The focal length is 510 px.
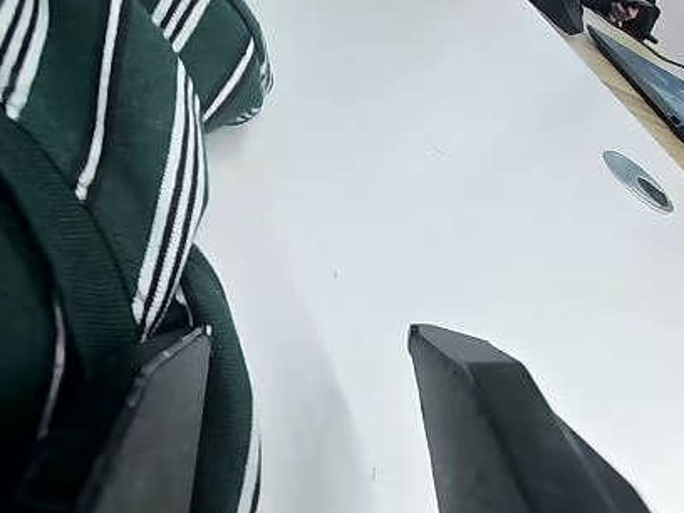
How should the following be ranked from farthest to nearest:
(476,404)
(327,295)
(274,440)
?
1. (327,295)
2. (274,440)
3. (476,404)

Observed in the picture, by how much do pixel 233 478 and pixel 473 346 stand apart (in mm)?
51

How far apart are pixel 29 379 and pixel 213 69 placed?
0.112 metres

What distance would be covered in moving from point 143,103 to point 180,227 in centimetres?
2.9

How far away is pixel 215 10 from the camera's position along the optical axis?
161 mm

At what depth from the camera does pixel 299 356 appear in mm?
127

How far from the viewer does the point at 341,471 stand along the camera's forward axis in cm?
11.0

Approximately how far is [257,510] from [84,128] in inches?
3.38

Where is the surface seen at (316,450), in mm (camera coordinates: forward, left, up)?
(111, 6, -44)

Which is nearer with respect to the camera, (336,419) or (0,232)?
(0,232)

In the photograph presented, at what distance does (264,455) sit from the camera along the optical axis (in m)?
0.102

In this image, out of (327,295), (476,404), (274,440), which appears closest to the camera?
(476,404)

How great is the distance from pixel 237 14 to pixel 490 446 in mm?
152

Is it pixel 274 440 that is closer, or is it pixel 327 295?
pixel 274 440

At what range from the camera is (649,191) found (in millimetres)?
373

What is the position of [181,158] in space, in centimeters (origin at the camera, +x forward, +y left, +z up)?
(11.9, 3.7, 2.2)

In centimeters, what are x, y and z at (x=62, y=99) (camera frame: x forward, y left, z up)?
(10.7, 5.8, 3.2)

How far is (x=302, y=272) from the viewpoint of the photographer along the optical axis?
150mm

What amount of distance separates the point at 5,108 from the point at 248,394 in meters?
0.073

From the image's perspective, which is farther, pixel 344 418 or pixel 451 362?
pixel 344 418

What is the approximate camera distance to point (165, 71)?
0.402ft

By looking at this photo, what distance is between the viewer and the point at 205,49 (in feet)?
0.523

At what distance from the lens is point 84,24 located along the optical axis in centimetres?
11.5
